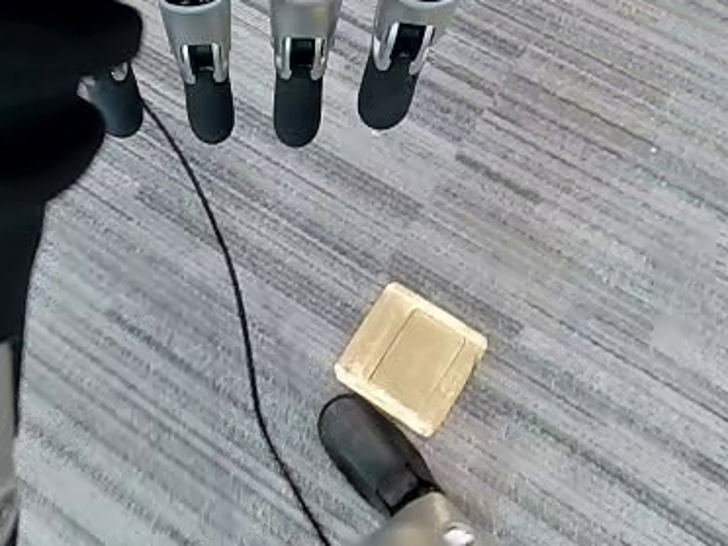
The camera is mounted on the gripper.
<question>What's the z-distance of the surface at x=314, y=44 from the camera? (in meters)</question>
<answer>Around 0.16 meters.</answer>
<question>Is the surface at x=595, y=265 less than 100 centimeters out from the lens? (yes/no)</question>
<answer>Yes.</answer>
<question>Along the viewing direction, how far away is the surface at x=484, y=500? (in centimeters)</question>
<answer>Around 60 centimeters.</answer>
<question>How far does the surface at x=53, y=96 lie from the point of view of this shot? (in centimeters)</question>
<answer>Around 6 centimeters.</answer>
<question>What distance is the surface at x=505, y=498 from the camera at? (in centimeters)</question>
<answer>Around 61 centimeters.</answer>
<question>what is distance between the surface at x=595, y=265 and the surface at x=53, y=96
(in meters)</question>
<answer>Around 0.65 meters.</answer>
